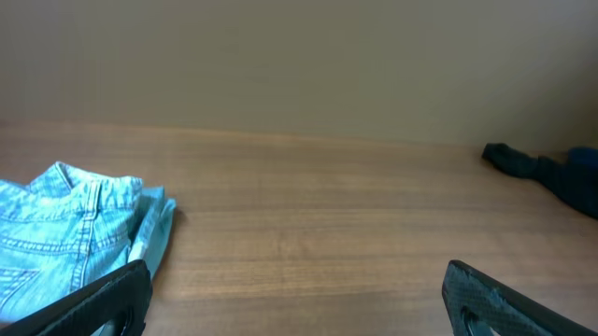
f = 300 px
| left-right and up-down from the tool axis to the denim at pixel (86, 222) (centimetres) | left: 22.0 and down: 11.4 |
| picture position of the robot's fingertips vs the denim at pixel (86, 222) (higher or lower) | lower |
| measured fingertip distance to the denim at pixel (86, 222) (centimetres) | 30.7 |
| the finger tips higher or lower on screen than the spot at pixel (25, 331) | higher |
